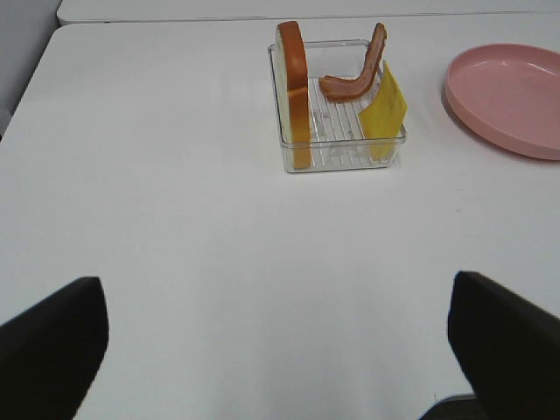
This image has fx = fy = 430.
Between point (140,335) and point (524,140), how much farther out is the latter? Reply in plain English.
0.118 m.

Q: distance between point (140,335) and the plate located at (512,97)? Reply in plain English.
Estimated: 0.525 m.

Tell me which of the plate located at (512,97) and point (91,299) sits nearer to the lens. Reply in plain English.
I'd say point (91,299).

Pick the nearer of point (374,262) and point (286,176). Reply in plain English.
Point (374,262) is nearer the lens.

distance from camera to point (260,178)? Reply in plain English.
Roughly 0.479 m.

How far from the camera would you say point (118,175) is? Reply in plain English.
0.478 m from the camera.

